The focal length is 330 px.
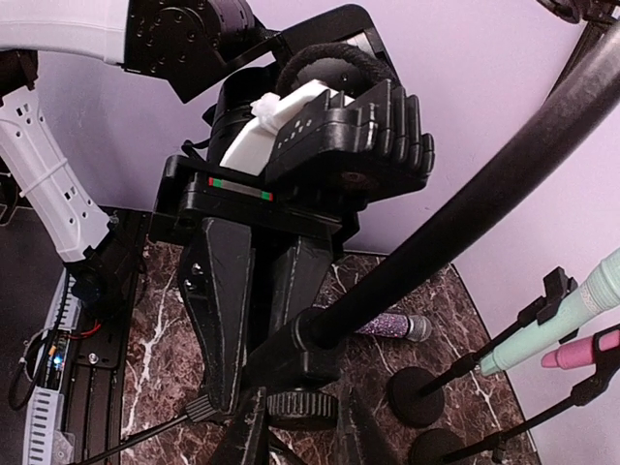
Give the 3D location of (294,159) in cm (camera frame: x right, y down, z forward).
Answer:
(-0.2, -2.1, 9.2)

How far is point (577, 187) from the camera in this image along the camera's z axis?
0.49 meters

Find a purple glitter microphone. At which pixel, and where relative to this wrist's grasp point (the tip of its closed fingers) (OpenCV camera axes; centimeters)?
(387, 325), offset (14.7, 10.5, 44.2)

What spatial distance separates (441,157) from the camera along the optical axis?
0.61m

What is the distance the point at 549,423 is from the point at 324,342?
2.313 feet

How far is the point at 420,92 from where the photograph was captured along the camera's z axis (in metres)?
0.51

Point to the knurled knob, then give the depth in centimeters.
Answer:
[302,407], 7.8 centimeters

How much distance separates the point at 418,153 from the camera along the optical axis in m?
0.08

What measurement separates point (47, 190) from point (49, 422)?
28.3 centimetres

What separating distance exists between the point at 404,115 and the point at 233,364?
105 millimetres

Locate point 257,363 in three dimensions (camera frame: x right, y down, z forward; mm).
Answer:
(-15, 45, 109)

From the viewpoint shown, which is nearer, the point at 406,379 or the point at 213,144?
the point at 213,144

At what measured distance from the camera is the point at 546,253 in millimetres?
552

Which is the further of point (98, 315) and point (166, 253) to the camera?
point (166, 253)

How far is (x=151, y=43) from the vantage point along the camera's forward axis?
0.16m

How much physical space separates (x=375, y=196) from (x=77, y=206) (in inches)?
13.02

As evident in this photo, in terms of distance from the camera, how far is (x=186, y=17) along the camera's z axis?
144 mm

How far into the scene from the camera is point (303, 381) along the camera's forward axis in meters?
0.09

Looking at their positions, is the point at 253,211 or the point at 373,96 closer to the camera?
the point at 373,96
